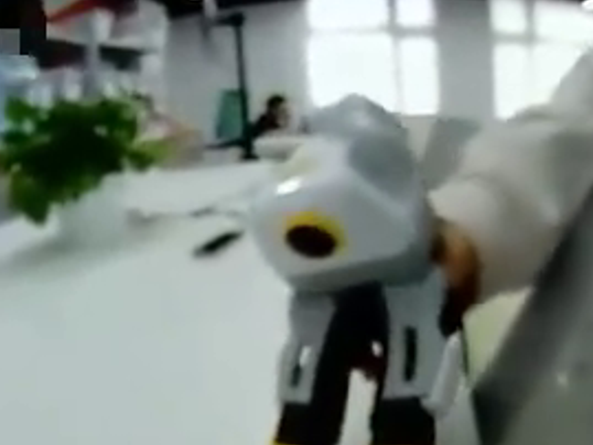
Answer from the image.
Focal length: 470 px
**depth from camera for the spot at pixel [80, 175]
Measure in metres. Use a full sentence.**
From the lens, the spot at pixel [80, 175] is about 0.77m away.

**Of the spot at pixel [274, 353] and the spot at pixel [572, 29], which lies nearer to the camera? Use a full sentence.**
Checking the spot at pixel [274, 353] against the spot at pixel [572, 29], the one with less depth is the spot at pixel [274, 353].

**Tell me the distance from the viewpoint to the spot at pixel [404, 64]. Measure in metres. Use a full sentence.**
The spot at pixel [404, 64] has a depth from the camera of 4.77m.

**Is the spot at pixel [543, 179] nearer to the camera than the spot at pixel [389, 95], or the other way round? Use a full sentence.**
From the camera's viewpoint, the closer of the spot at pixel [389, 95] and the spot at pixel [543, 179] is the spot at pixel [543, 179].

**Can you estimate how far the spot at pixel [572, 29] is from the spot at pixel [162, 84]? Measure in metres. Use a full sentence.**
The segment joining the spot at pixel [162, 84] and the spot at pixel [572, 29] has a length of 4.53m.

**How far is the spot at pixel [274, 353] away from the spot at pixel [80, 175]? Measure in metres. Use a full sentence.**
The Euclidean distance from the spot at pixel [274, 353] to the spot at pixel [80, 175] measures 0.56m.

